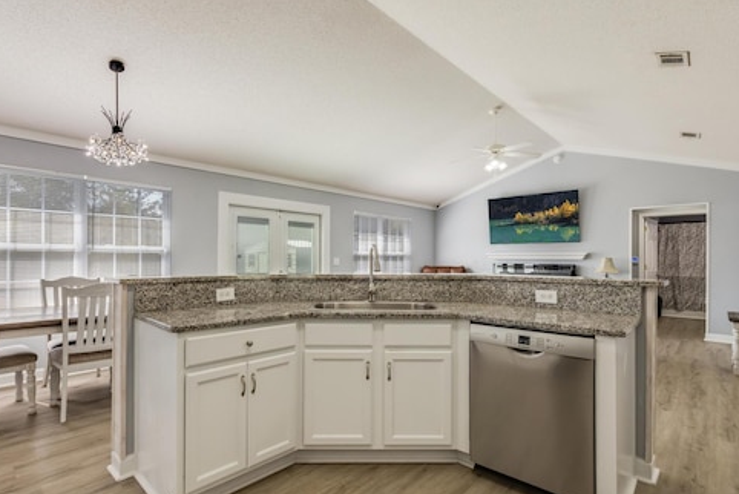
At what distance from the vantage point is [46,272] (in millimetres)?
3784

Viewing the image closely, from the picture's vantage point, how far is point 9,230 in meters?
3.61

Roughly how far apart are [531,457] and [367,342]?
39.0 inches

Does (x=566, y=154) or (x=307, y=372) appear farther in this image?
(x=566, y=154)

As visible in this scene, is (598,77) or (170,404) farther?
(598,77)

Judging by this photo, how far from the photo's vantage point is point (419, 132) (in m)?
5.35

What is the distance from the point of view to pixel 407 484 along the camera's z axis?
2054 mm

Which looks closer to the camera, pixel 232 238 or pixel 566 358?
pixel 566 358

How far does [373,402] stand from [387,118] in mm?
3526

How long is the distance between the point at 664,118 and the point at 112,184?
601 cm

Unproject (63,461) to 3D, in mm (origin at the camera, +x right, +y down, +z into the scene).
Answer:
(-1827, 1276, 2197)

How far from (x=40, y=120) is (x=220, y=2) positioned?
2.34 meters

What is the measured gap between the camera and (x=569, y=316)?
2130mm

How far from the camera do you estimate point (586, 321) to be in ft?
6.53

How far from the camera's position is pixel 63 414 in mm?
2718

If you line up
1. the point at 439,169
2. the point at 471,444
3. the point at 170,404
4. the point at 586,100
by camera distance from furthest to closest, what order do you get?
the point at 439,169, the point at 586,100, the point at 471,444, the point at 170,404

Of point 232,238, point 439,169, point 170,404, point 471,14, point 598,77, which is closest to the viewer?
point 170,404

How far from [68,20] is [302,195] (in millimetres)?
4012

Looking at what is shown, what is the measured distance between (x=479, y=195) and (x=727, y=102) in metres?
5.13

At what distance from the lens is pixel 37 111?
3427 millimetres

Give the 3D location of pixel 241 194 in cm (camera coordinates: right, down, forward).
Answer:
(-182, -73, 549)

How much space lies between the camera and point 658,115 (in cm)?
436

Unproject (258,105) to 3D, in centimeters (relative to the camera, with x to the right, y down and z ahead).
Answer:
(-113, -142, 397)
